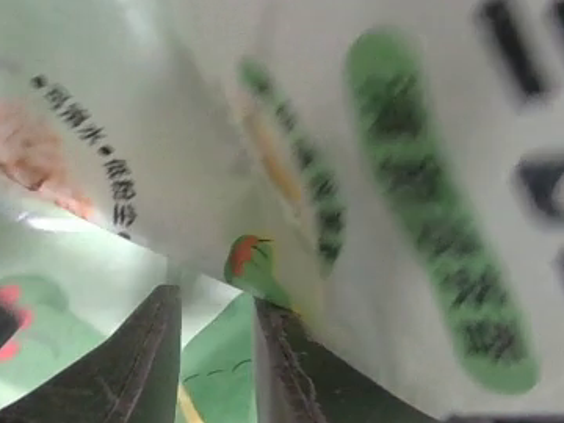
please estimate depth for pixel x=191, y=25
A) 5.0 in
B) 10.0 in
Answer: A
Determine whether pixel x=0, y=331 is located at a distance greater than 10 in from the camera.
A) No
B) Yes
Answer: A
I want the one farther from the camera, pixel x=213, y=395 or pixel x=406, y=417.
A) pixel x=213, y=395
B) pixel x=406, y=417
Answer: A
Along the viewing direction, how far away is pixel x=32, y=234?
A) 1.2 in
B) 2.7 in
C) 5.7 in
D) 0.6 in
Answer: C
Find the distance between pixel x=35, y=97 and the camera.
A) 2.9 in
B) 1.1 in
C) 1.8 in
D) 4.7 in
Answer: D
What's the depth of pixel x=104, y=50 in this frame?
A) 3.0 in
B) 4.9 in
C) 1.2 in
D) 1.9 in
Answer: B
